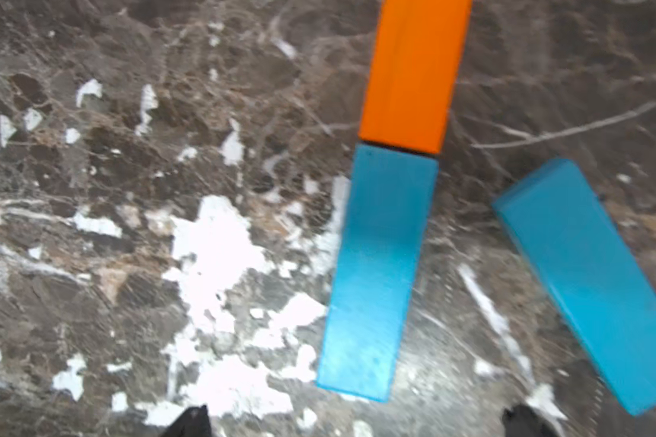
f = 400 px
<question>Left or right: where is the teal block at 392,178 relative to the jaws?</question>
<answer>right</answer>
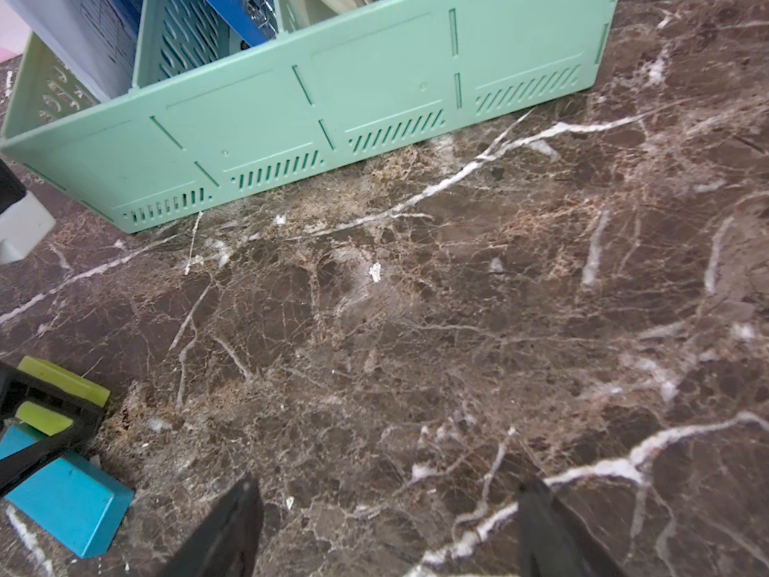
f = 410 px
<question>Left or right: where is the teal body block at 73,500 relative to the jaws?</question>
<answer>left</answer>
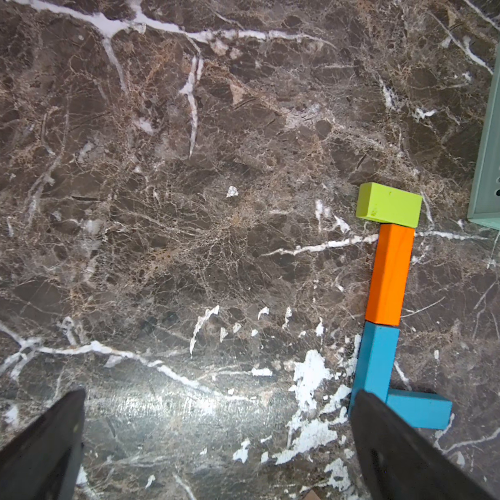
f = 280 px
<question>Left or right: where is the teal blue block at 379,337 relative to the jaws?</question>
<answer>right</answer>
